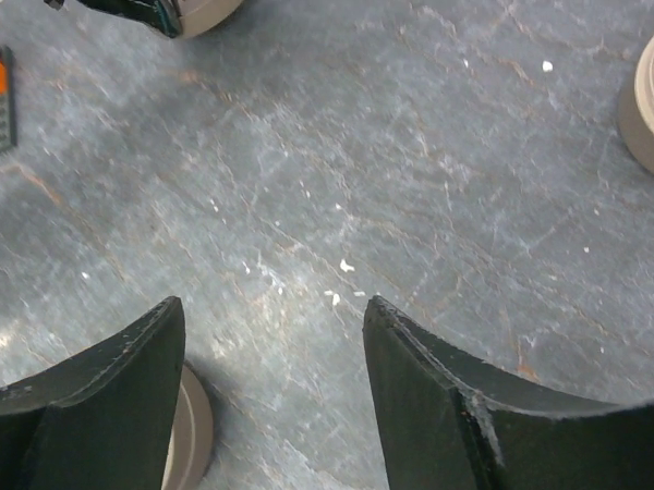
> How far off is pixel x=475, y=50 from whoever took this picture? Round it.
0.37 m
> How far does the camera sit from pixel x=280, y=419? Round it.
0.33 m
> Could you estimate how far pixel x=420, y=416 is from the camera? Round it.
0.09 m
